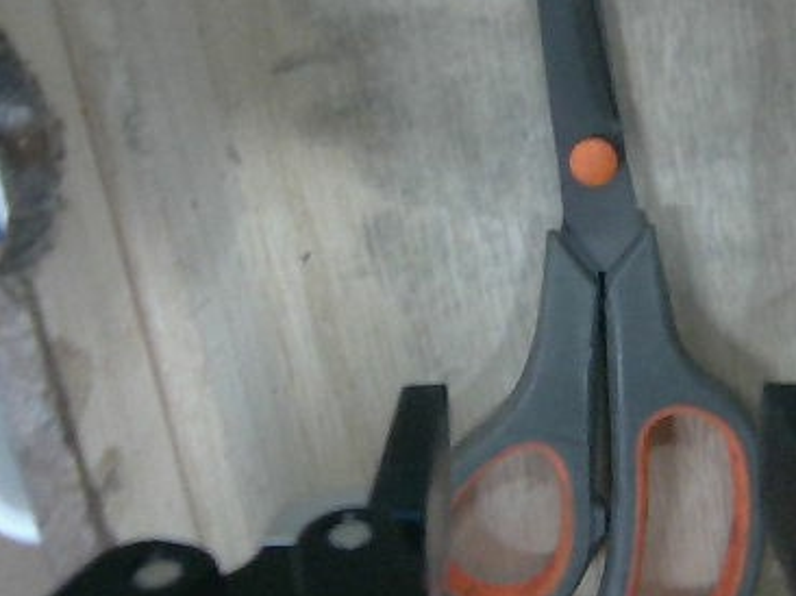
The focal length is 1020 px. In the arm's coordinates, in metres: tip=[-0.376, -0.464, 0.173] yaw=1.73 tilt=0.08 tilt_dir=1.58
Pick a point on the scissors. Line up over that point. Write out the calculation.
Scissors: at (610, 379)
Where the gripper would land: (576, 309)
Error right in the image ≈ 0.007 m
Error up in the image ≈ -0.015 m
Image right, in the arm's axes = (cos(yaw), sin(yaw)) = (cos(1.73), sin(1.73)) = (-0.159, 0.987)
Image up, in the arm's axes = (-sin(yaw), cos(yaw)) = (-0.987, -0.159)
Move = error right × image right + error up × image up = 0.007 × (-0.159, 0.987) + (-0.015) × (-0.987, -0.159) = (0.014, 0.009) m
Target = tip + move = (-0.376, -0.464) + (0.014, 0.009) = (-0.362, -0.455) m
Distance to move = √(0.014² + 0.009²) = 0.017 m
Lined up before moving (within 0.02 m)? 0.017 < 0.02, so yes
